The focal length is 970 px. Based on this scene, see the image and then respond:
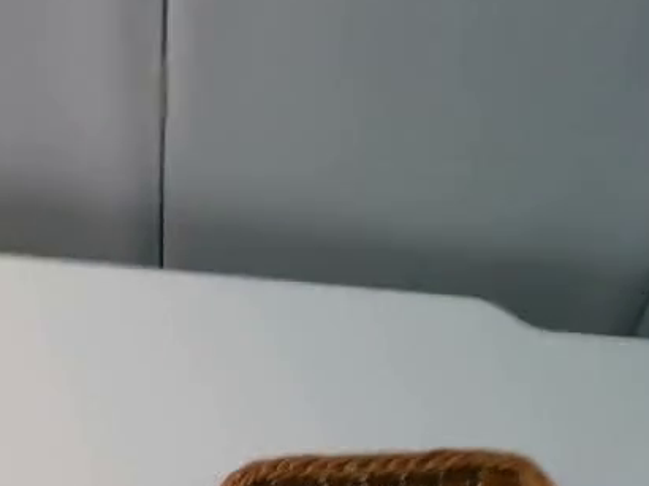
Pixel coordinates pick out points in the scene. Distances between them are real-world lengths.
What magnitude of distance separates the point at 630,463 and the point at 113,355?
14.14 inches

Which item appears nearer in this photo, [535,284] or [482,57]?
[482,57]

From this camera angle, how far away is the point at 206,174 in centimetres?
73.7

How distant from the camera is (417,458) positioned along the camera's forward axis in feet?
1.796

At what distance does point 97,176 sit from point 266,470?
12.17 inches

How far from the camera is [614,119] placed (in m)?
0.682

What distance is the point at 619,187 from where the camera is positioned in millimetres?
721

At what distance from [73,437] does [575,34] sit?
0.413 meters

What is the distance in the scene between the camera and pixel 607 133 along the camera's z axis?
2.265 feet

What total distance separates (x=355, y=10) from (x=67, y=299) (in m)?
0.283

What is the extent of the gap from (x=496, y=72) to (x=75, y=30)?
0.917 ft

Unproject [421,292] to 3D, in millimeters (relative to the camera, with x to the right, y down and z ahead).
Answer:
(81, 40, 800)

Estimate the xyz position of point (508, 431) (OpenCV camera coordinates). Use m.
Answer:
(0.126, 0.129, 0.651)

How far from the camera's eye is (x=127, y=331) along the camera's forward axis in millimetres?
685

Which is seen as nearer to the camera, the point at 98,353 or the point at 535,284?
the point at 98,353

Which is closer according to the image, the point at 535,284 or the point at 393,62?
the point at 393,62

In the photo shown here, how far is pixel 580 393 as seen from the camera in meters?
0.686

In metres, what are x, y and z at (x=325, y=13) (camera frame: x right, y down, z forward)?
(0.001, -0.147, 0.642)

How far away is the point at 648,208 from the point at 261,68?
0.308 meters

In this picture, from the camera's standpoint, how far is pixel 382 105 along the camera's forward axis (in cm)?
68.5

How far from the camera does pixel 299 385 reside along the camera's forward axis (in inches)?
26.14
